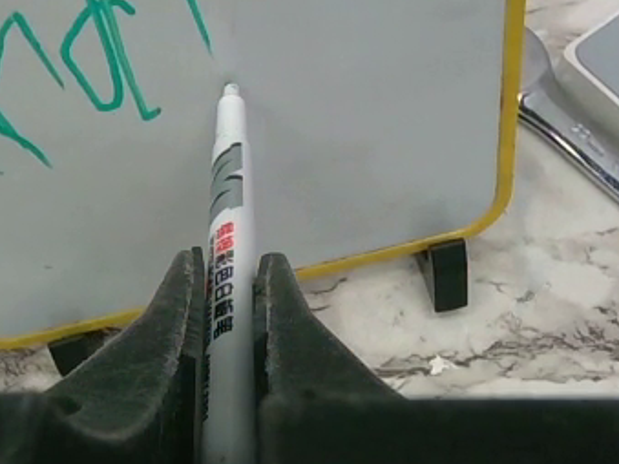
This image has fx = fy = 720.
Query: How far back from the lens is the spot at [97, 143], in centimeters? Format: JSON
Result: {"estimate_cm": 20.6}
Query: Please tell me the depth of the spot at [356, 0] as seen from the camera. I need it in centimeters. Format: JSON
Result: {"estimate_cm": 18.4}
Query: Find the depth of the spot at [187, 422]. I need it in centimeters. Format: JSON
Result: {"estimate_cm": 9.1}
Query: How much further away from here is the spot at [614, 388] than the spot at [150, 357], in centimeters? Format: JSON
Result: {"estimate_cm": 17.7}
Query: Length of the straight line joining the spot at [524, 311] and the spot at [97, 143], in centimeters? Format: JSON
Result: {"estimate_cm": 17.3}
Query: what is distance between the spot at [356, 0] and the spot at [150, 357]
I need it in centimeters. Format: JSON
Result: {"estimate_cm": 12.2}
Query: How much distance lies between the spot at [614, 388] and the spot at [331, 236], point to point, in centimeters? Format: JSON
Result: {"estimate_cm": 12.0}
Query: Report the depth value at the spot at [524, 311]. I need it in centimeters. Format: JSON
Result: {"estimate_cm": 28.3}
